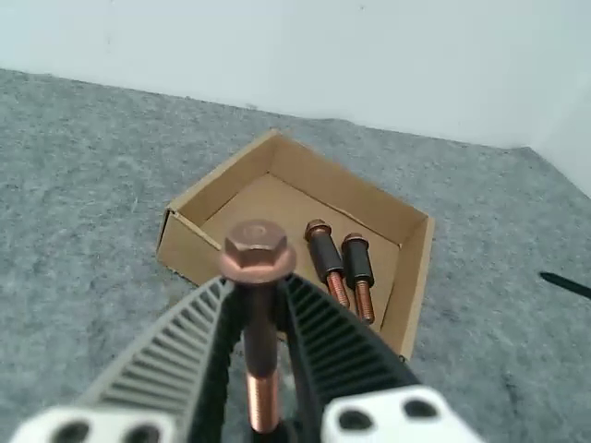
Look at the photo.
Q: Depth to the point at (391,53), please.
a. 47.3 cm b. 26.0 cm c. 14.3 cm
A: a
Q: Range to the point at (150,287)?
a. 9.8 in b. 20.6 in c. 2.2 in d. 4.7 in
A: a
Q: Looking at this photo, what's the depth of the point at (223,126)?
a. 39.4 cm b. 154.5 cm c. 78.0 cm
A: a
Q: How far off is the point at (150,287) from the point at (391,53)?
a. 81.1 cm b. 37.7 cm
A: b
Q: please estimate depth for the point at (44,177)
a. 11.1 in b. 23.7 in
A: a
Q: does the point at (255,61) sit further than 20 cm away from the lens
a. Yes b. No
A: a
